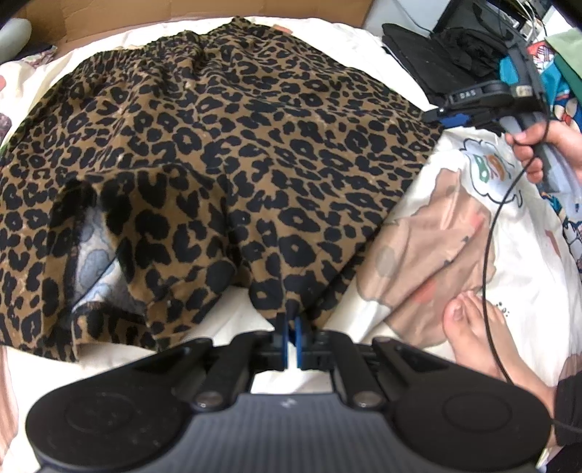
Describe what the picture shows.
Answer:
A black gripper reaches down to a leopard-print garment spread on a pale printed sheet, while a hand at the right holds another gripper-like device near the fabric and a bare foot rests nearby.
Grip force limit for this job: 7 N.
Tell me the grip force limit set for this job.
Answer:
The grip force limit is 7 N.
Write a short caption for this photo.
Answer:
Two grippers handle a leopard-print garment on a bed.
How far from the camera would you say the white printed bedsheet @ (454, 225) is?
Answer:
The camera sees the white printed bedsheet @ (454, 225) at a depth of 24.6 cm.
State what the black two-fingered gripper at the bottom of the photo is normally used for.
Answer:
It is normally used for grasping and holding objects.
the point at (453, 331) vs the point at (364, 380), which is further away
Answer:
Between the point at (453, 331) and the point at (364, 380), the greater distance from the camera belongs to the point at (453, 331).
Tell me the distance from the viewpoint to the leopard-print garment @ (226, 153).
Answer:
The distance from the camera to the leopard-print garment @ (226, 153) is 20.5 cm.
